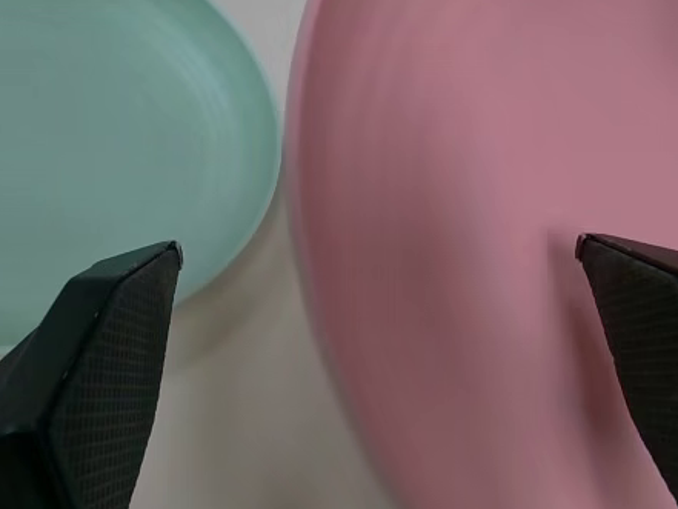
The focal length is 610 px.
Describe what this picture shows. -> A gripper's two dark, textured fingers reach over two round, plate-like dishes, one pink and one pale green, resting on a light surface.
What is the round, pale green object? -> A plate or shallow dish
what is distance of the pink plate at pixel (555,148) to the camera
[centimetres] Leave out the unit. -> 12.3
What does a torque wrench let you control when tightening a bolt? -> How much torque is applied
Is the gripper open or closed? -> Open
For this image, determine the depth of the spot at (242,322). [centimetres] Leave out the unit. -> 20.6
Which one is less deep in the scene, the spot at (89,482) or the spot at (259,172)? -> spot at (89,482)
